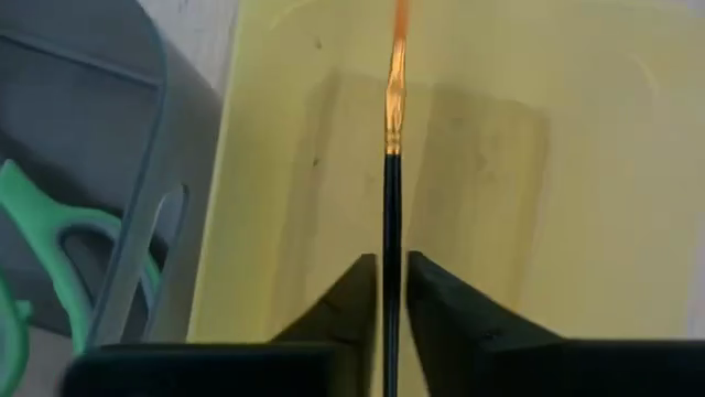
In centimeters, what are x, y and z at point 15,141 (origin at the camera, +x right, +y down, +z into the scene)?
(-15.7, -2.8, 16.3)

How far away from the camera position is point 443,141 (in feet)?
0.528

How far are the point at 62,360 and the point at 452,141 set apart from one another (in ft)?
0.679

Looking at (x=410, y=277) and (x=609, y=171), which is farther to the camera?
(x=609, y=171)

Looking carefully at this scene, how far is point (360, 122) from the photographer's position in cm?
16.1

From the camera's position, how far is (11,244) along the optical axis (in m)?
0.165

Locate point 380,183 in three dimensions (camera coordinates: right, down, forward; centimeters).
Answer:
(1.1, -0.8, 16.2)

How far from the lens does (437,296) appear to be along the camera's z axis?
7.5cm

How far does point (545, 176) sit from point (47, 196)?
229 mm

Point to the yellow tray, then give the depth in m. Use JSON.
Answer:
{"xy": [573, 199], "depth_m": 0.161}

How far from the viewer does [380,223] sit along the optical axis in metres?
0.162

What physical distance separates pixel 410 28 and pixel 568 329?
15.5cm

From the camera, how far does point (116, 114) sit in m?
0.162

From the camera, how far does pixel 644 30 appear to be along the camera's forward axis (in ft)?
0.519

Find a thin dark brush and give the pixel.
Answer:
[390,210]

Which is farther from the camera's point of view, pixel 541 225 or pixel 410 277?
pixel 541 225

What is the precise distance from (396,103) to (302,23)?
2.18 inches

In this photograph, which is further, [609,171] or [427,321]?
[609,171]

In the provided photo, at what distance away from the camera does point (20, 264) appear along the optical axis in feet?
0.542
